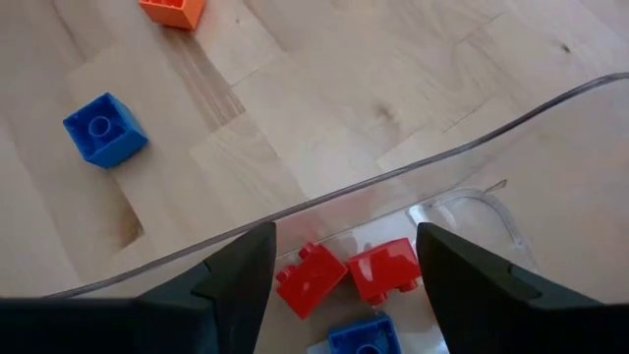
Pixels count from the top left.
Q1. What is the two-direction offset between the gripper axis and the small blue block at (105, 132)? Report lengths in inches.
A1. Left: 5.4 inches / up: 0.6 inches

Q2. What's the fingertip-to-target distance if the target is the red block at (309, 279)? Report lengths in inches.
A2. 2.3 inches

Q3. distance from camera to the small blue block at (105, 132)? Report lengths in inches.
A3. 7.4 inches

